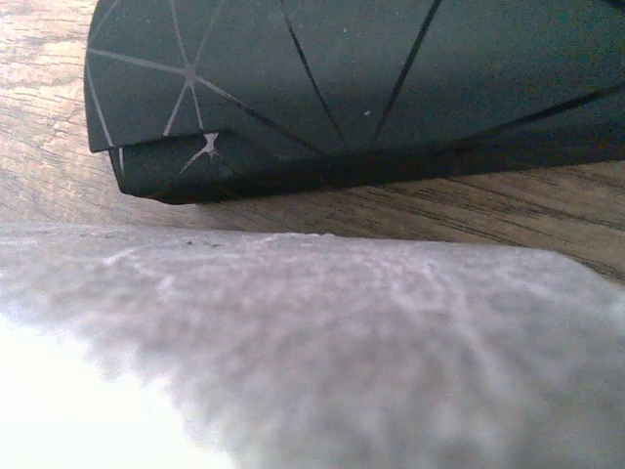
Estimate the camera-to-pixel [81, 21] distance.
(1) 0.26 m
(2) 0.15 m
(2)
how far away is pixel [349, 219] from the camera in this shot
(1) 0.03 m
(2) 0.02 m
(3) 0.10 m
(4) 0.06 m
(3)
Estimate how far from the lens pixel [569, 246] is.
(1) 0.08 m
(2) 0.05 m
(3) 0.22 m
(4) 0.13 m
(1)
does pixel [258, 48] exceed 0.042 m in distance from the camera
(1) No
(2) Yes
(2)
